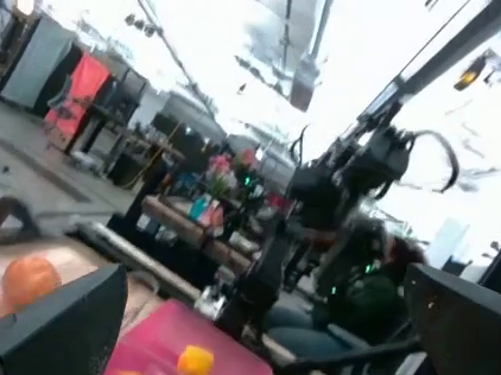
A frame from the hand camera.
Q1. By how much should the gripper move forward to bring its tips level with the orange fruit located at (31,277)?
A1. around 289mm

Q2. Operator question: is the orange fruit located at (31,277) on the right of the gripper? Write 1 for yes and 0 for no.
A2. 0

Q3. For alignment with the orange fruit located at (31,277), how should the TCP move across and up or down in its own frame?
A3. 244mm to the left, 158mm down

